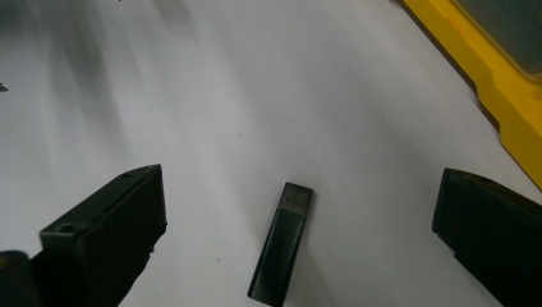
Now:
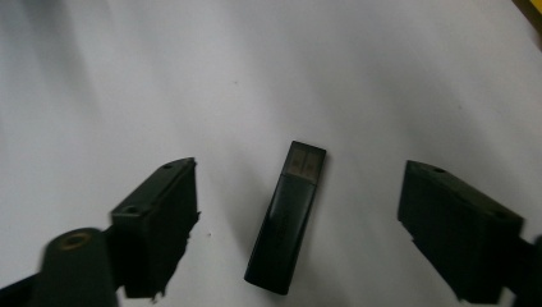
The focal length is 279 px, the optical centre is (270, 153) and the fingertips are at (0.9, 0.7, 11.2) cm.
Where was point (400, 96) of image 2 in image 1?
[372, 145]
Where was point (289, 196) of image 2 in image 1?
[283, 226]
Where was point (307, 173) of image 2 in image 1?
[297, 208]
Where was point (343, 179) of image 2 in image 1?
[327, 213]
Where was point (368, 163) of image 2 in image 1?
[348, 200]
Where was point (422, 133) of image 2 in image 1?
[391, 175]
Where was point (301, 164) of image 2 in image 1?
[292, 200]
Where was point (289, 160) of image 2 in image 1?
[283, 197]
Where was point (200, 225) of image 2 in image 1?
[209, 251]
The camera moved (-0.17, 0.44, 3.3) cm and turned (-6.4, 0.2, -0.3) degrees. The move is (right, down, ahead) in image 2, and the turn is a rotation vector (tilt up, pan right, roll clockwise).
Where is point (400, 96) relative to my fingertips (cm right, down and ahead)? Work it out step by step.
Match in image 1: (372, 145)
Lens distortion: small
Without the rotation = (372, 145) rotated by (6.4, -0.2, 0.3) degrees = (372, 114)
Shift in x = 372 - 400 = -28 px
Pixels from centre = 372 - 270 = 102 px
Depth = (focal length * move right - pixels from centre * move ahead) / shift = (279 * (-0.17) - 102 * 3.3) / (-28) = (-47.43 - 336.6) / (-28) = -384.03 / (-28) = 13.7 cm
Right of the camera = (x - centre x) * depth / focal length = (400 - 270) * 13.7 / 279 = 6.4 cm
Down from the camera = (y - centre y) * depth / focal length = (96 - 153) * 13.7 / 279 = -2.8 cm
Offset = (right, down, depth) - fingertips = (6.4, -2.8, 13.7) - (0.9, 0.7, 11.2) = (5.5, -3.5, 2.5) cm
Would closing now pinch that exact spot? no
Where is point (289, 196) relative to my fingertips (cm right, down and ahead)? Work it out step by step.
Match in image 1: (283, 226)
Lens distortion: small
Without the rotation = (283, 226) rotated by (6.4, -0.2, 0.3) degrees = (281, 194)
Shift in x = 281 - 289 = -8 px, too small to triangulate
Depth: about 11.6 cm
Right of the camera = (x - centre x) * depth / focal length = (289 - 270) * 11.6 / 279 = 0.8 cm
Down from the camera = (y - centre y) * depth / focal length = (196 - 153) * 11.6 / 279 = 1.8 cm
Offset = (right, down, depth) - fingertips = (0.8, 1.8, 11.6) - (0.9, 0.7, 11.2) = (-0.1, 1.1, 0.4) cm
Would closing now pinch that exact spot? maybe
